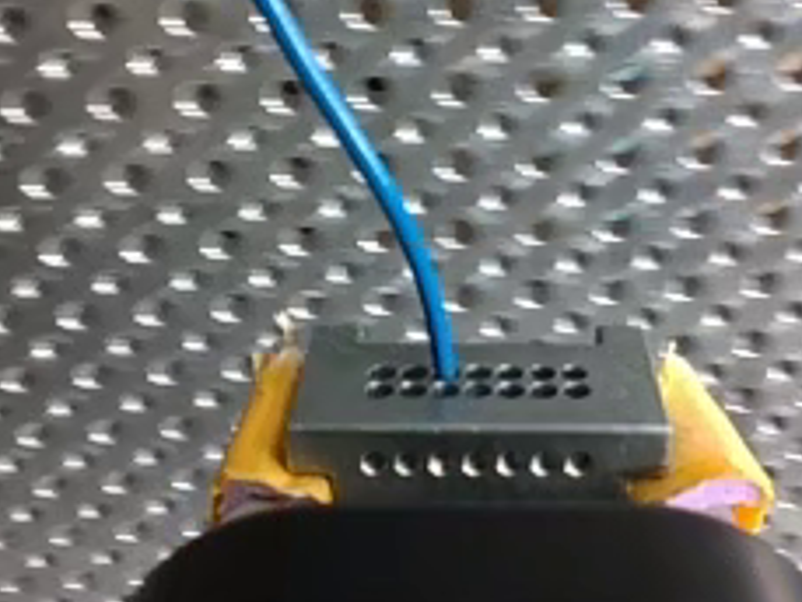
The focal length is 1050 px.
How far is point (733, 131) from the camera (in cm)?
25.6
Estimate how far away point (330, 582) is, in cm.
7.7
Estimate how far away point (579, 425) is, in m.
0.112
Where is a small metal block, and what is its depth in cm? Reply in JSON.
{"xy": [548, 425], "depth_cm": 11.2}
